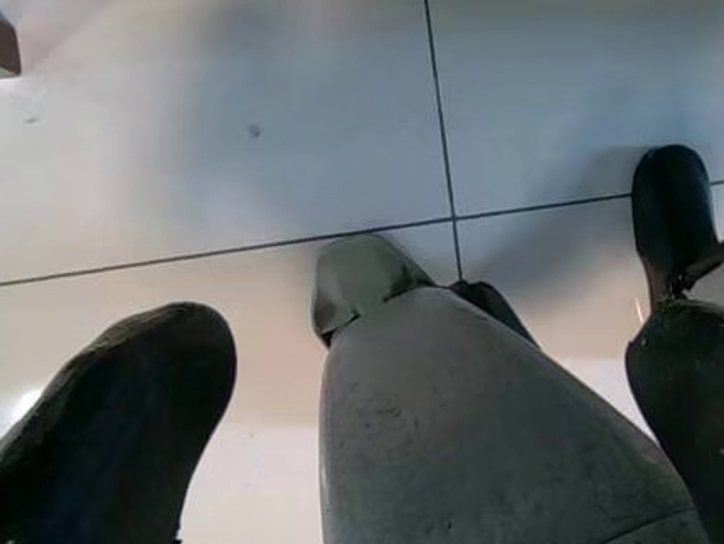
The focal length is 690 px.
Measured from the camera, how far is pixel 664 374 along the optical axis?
0.308 feet

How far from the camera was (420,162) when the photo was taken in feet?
1.961

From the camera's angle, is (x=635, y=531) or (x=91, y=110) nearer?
(x=635, y=531)

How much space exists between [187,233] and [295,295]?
0.109 meters

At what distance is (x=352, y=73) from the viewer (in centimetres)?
58.5

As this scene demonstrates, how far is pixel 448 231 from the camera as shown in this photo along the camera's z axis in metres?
0.606

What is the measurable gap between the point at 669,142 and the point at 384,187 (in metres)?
0.263

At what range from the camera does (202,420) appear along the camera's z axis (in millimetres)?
93

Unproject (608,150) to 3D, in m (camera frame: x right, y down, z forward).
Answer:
(0.223, -0.109, 0.605)

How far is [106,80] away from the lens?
578 mm

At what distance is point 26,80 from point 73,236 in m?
0.136

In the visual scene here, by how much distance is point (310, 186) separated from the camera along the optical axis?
1.950 feet

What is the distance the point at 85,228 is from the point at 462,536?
0.554 m

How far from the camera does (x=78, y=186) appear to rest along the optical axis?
58.8cm

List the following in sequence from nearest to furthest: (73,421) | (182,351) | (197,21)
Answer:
(73,421) < (182,351) < (197,21)

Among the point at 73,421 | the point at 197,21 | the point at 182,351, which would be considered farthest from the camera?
the point at 197,21

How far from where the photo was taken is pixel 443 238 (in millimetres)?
606

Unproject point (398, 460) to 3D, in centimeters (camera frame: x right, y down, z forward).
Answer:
(0.7, 3.8, 13.5)

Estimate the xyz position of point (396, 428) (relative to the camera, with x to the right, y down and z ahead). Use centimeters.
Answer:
(0.8, 3.5, 14.8)

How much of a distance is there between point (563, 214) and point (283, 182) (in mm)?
253

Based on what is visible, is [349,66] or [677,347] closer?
[677,347]

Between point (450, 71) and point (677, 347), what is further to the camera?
point (450, 71)

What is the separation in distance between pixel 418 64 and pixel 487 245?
0.554ft
